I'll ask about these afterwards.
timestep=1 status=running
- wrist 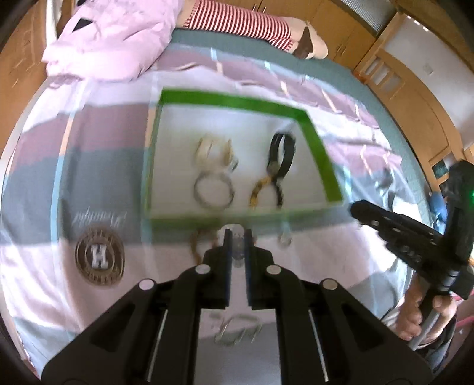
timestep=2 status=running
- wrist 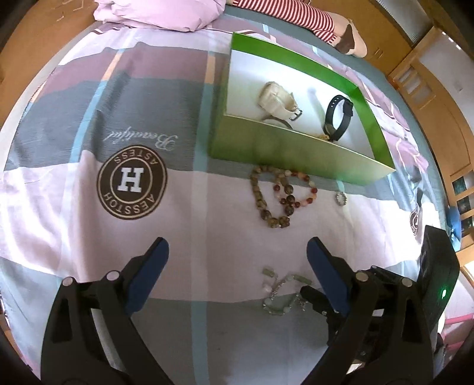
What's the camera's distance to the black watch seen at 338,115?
Approx. 0.317m
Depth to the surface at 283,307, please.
Approx. 0.161m
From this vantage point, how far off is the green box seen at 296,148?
Approx. 0.176m
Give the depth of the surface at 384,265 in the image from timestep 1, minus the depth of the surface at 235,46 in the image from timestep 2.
0.078m
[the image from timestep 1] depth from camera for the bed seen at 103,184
Approx. 0.218m
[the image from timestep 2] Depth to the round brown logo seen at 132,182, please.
Approx. 0.164m
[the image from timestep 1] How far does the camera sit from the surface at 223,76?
Approx. 0.417m
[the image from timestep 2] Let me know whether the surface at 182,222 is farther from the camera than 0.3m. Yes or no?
No
